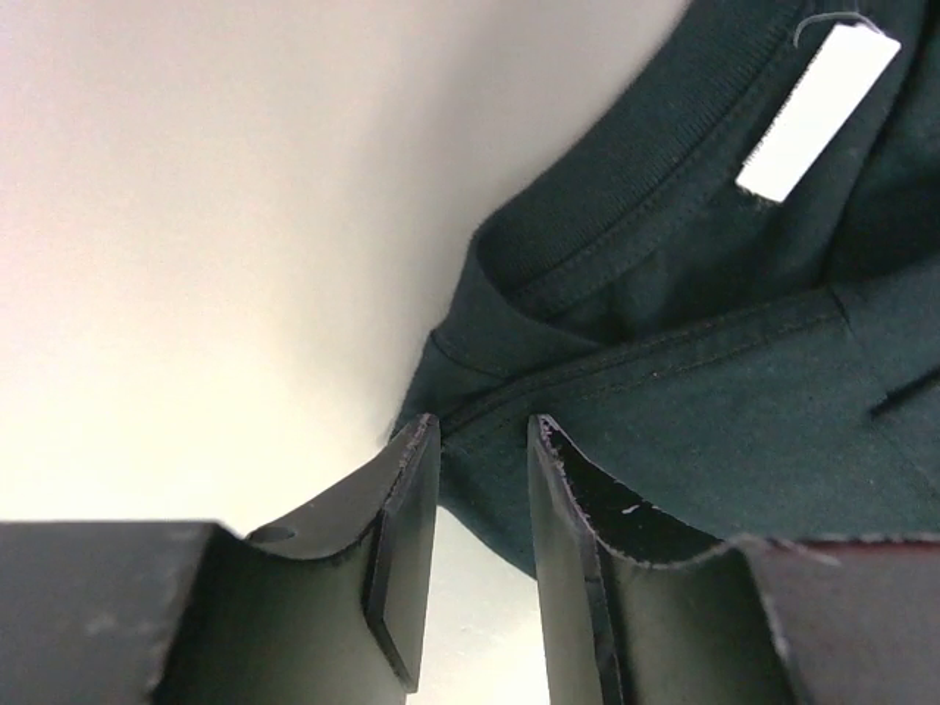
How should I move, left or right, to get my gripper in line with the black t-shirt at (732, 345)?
right

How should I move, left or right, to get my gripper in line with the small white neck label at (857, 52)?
right

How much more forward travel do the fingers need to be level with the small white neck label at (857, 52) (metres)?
0.025

